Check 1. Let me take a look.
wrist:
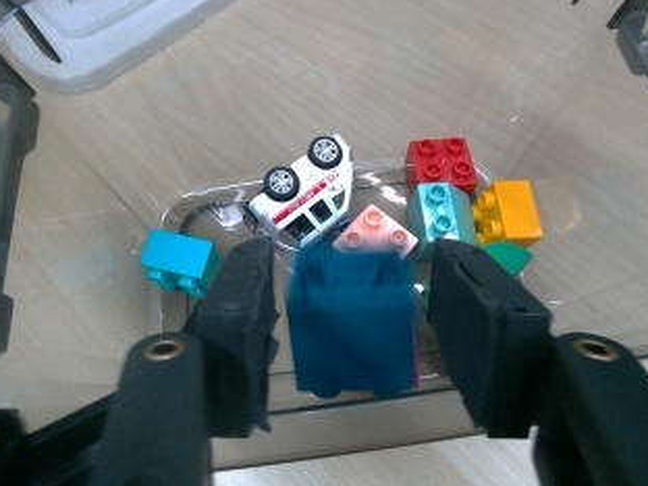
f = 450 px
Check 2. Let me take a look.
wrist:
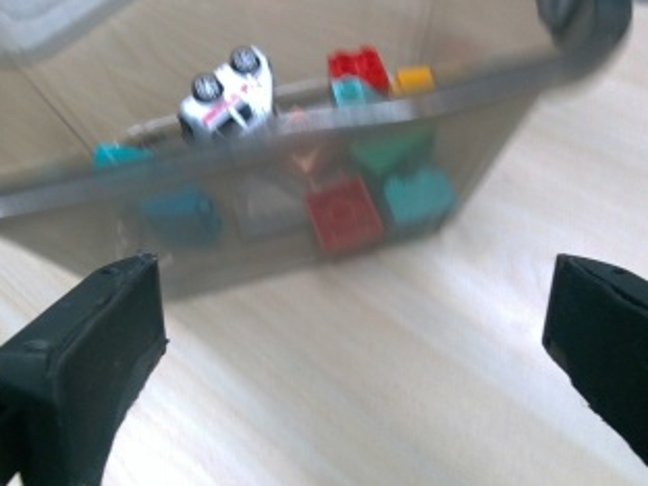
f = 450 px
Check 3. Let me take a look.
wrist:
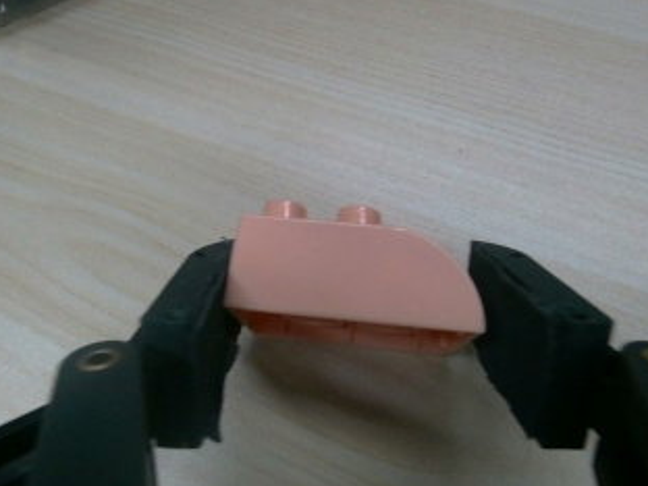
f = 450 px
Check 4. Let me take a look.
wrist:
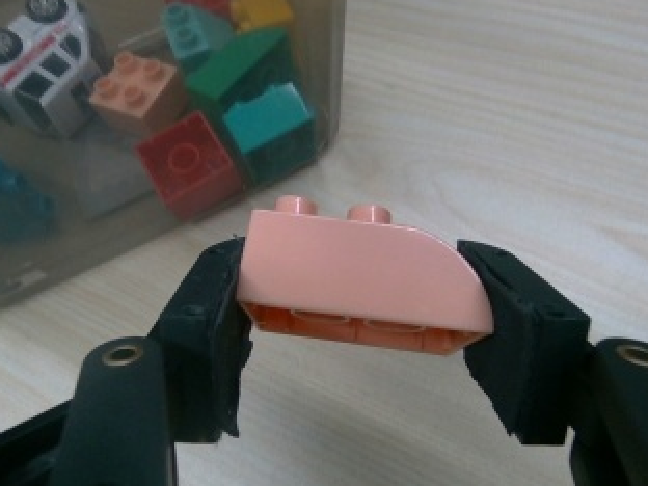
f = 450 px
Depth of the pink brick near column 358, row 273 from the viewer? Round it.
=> 3 in.
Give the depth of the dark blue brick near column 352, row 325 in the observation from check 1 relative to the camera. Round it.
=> 4 in.
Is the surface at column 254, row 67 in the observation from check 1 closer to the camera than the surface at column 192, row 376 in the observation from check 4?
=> No.
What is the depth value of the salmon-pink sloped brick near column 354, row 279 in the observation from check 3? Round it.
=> 3 in.
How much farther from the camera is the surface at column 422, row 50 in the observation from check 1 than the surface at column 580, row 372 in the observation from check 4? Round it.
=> 9 in.
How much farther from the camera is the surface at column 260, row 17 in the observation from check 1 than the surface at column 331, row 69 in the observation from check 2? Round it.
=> 2 in.
